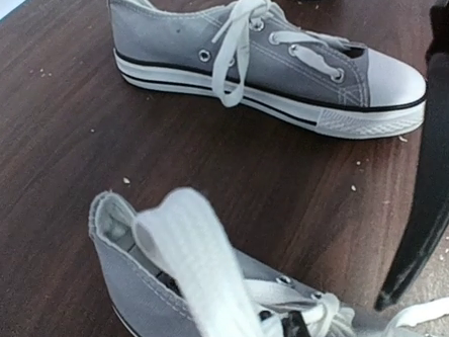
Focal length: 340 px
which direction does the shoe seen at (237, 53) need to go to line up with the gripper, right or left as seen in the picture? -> right
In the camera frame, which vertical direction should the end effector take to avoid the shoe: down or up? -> down
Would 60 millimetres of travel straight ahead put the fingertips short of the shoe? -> Yes.
